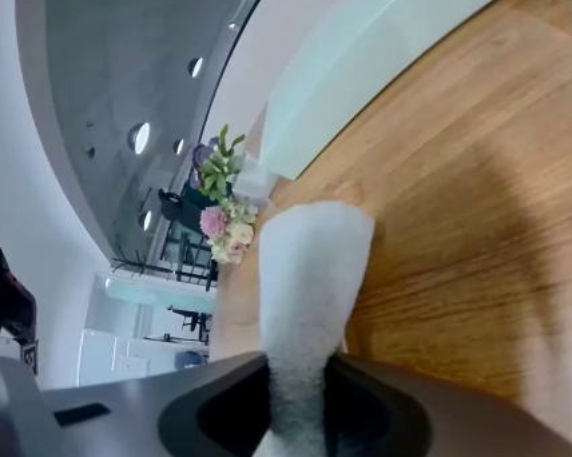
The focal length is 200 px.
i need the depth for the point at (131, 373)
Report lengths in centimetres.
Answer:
Around 205.7 centimetres.
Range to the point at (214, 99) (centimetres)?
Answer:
The camera is 82.1 centimetres from the point at (214, 99).
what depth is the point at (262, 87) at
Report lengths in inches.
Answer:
Close to 30.6 inches.
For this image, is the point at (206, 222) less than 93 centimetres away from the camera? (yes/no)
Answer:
yes
